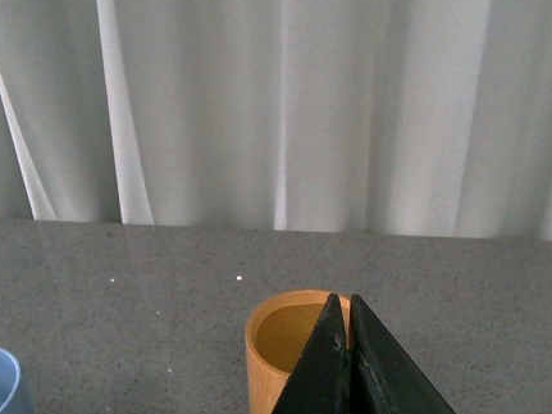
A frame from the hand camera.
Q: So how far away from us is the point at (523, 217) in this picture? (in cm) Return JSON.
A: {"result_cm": 63.2}
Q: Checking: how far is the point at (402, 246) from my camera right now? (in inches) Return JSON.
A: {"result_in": 24.1}
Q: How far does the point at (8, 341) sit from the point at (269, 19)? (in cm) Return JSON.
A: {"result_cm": 41.2}
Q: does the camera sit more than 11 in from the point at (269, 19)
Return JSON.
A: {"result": true}
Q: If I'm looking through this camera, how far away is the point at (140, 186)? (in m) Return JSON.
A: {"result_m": 0.634}
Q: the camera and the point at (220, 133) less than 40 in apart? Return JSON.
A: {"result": true}
